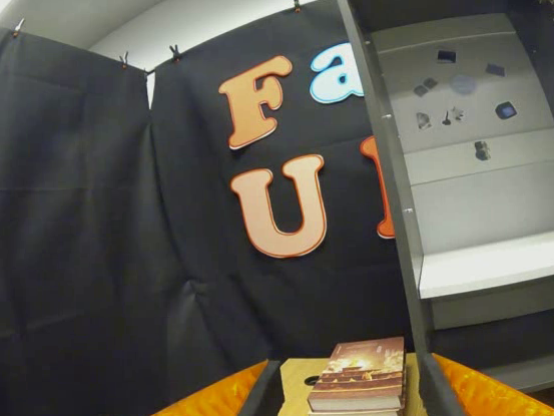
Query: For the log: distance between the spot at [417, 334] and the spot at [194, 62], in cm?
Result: about 124.9 centimeters
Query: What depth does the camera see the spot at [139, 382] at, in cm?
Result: about 77.4 centimeters
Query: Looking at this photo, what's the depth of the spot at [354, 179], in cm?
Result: about 81.4 centimeters
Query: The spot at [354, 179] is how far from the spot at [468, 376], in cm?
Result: about 74.8 centimeters
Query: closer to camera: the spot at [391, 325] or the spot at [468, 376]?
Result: the spot at [468, 376]
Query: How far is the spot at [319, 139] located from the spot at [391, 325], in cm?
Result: about 62.9 centimeters
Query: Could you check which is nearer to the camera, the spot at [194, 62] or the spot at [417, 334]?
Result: the spot at [417, 334]
